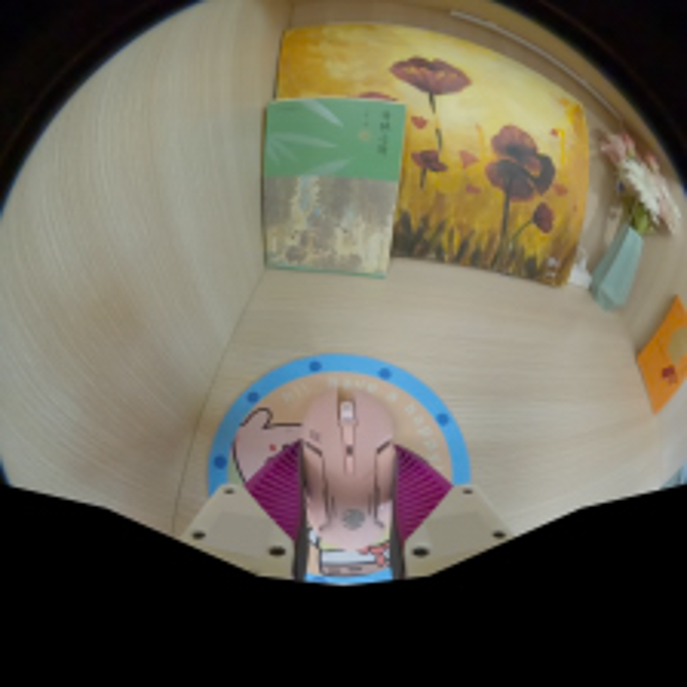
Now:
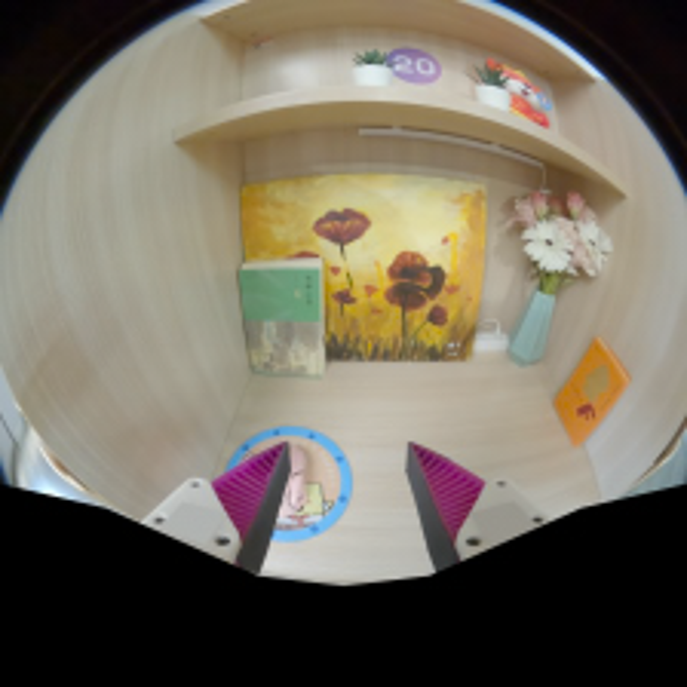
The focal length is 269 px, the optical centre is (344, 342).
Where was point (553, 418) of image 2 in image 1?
[638, 377]
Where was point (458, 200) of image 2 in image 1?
[562, 102]
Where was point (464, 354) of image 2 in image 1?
[561, 277]
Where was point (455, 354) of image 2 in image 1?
[553, 275]
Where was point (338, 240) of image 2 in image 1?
[427, 89]
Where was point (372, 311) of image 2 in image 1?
[467, 188]
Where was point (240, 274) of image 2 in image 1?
[269, 110]
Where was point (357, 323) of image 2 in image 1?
[444, 202]
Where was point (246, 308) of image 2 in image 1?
[271, 158]
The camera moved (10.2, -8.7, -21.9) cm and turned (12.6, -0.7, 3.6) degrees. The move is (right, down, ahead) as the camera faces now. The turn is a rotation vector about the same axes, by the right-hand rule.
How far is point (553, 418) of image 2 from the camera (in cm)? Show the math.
Match in image 1: (638, 377)
Lens distortion: too large to triangulate
Depth by eye ≈ 42.8 cm
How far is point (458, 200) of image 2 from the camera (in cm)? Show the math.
Match in image 1: (562, 102)
Lens distortion: too large to triangulate
Depth by eye ≈ 42.9 cm
